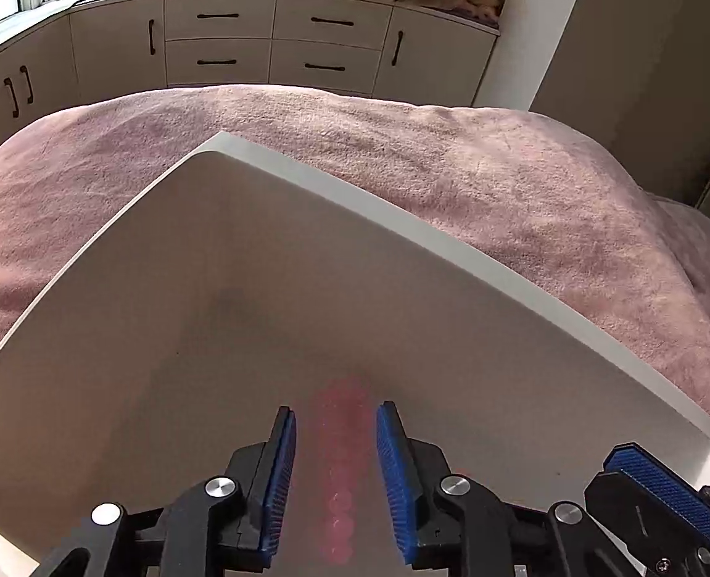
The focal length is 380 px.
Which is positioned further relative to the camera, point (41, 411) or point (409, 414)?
point (409, 414)

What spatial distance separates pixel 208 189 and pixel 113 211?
0.129m

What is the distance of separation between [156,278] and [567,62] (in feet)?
3.749

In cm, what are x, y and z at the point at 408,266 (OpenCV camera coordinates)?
(2.0, -0.8, 14.0)

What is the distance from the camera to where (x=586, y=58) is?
783mm

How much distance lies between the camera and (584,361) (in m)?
0.130

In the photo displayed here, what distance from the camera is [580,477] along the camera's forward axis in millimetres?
184

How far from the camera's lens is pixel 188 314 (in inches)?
7.15

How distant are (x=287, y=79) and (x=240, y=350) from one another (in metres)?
1.205

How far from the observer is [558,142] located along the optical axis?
0.369 m

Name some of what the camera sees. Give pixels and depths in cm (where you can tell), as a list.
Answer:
- white tray [93, 290]: 10.8 cm
- pink bed [543, 192]: 31.4 cm
- pink bead bracelet [341, 469]

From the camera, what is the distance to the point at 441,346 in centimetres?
16.3

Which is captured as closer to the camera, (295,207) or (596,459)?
(295,207)

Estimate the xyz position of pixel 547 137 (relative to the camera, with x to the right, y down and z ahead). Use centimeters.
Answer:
(22.3, -17.8, 37.5)

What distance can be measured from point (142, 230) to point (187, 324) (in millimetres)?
74

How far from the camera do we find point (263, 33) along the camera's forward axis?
986mm

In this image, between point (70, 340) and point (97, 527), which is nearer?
point (97, 527)

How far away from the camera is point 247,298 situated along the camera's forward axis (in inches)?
8.10
